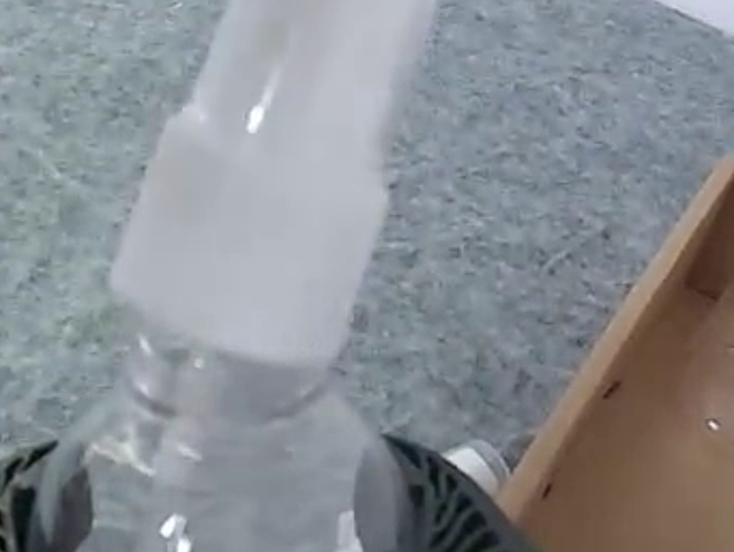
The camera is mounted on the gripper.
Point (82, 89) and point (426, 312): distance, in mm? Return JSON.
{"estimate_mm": 137}

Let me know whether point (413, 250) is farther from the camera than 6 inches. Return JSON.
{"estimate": true}

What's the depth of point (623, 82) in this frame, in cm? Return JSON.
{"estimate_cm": 35.4}

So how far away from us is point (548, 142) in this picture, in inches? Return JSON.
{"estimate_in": 12.9}

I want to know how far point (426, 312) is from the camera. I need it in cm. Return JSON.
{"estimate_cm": 27.9}

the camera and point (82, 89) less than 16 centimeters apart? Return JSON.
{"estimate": false}

